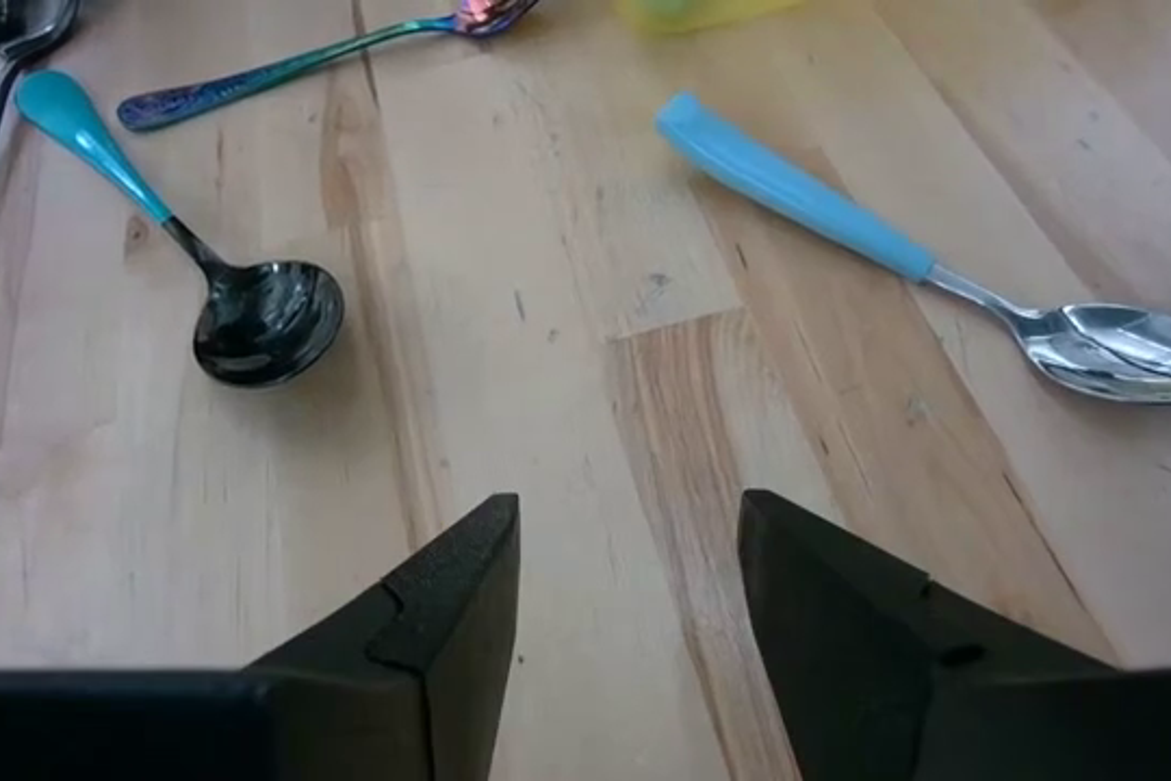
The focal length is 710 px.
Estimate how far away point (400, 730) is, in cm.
5.5
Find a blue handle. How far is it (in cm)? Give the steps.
Location: (708, 139)
Endpoints: (661, 109), (921, 279)
Apparent span = sqrt((921 - 661)^2 + (279 - 109)^2) = 311 px
True span: about 8.7 cm
Distance = focal length * true span / apparent span = 710 * 8.7 / 311 = 19.9 cm
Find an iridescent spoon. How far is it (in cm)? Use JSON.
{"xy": [155, 109], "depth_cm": 24.6}
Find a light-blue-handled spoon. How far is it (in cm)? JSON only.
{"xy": [1122, 354], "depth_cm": 16.1}
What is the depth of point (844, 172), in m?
0.210
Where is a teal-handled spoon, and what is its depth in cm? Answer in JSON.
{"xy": [274, 304], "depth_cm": 18.4}
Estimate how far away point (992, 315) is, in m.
0.184
